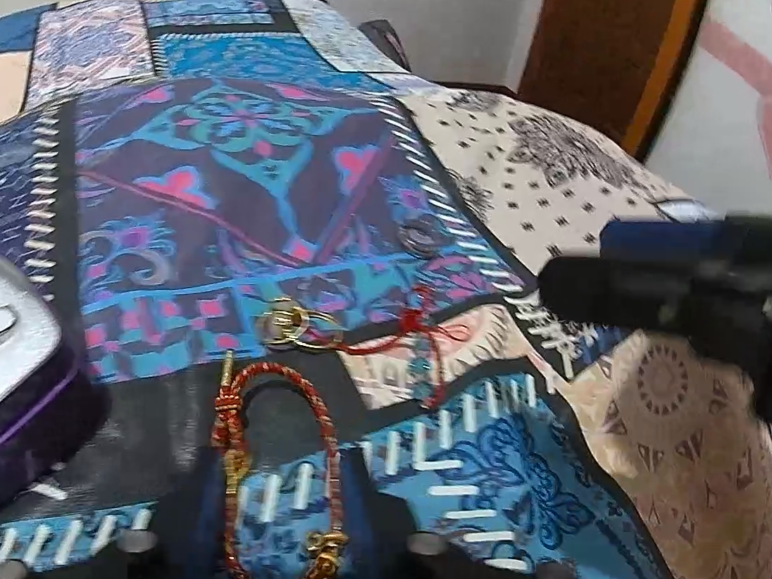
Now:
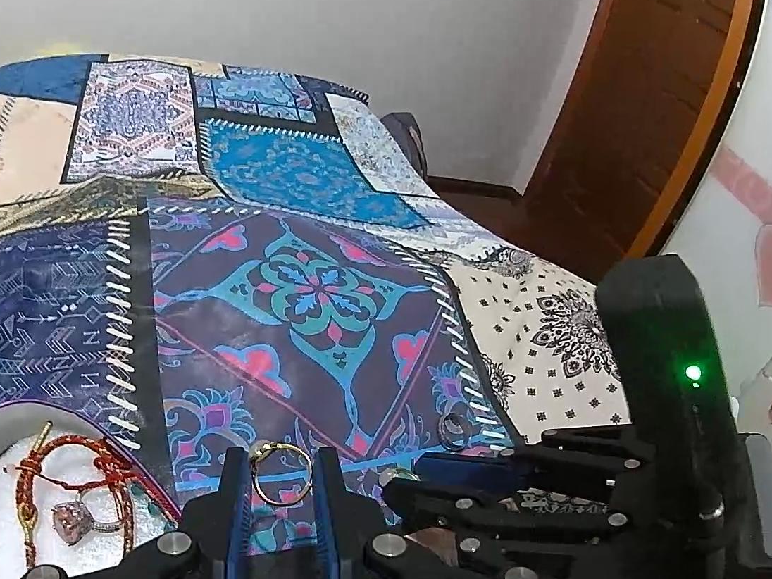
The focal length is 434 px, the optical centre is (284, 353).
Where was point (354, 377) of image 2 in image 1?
[288, 187]
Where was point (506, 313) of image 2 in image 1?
[473, 134]
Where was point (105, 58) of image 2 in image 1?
[54, 7]
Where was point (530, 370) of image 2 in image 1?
[508, 185]
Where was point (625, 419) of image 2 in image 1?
[626, 218]
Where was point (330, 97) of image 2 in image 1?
[286, 0]
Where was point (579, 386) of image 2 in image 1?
[567, 193]
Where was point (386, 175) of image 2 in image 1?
[351, 59]
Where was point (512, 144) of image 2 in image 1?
[497, 42]
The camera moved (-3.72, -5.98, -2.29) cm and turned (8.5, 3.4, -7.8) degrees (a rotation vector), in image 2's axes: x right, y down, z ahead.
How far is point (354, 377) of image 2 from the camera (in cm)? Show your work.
Match in image 1: (288, 187)
Lens distortion: too large to triangulate
Depth ≈ 22.3 cm
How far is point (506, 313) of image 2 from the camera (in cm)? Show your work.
Match in image 1: (473, 134)
Lens distortion: too large to triangulate
Depth ≈ 29.1 cm
